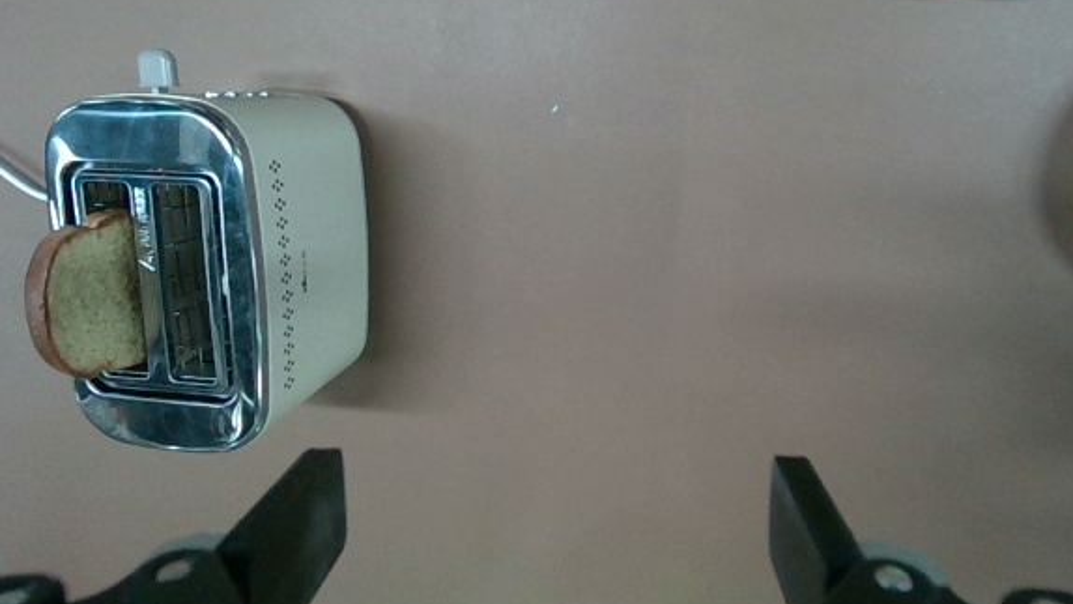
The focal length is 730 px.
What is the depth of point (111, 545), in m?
0.75
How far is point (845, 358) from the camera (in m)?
0.61
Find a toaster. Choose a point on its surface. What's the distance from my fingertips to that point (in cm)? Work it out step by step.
Where the fingertips would meet: at (558, 495), depth ~ 16.4 cm
Toaster: at (238, 186), depth ~ 46.3 cm
Forward = object depth - fingertip depth = 46.3 - 16.4 = 29.9 cm
Right of the fingertips ~ -22.5 cm
Down from the fingertips ~ -8.5 cm
Straight-line distance = sqrt(forward**2 + right**2 + down**2) = sqrt(29.9**2 + (-22.5)**2 + (-8.5)**2) = 38.4 cm
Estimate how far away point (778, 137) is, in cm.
58.3
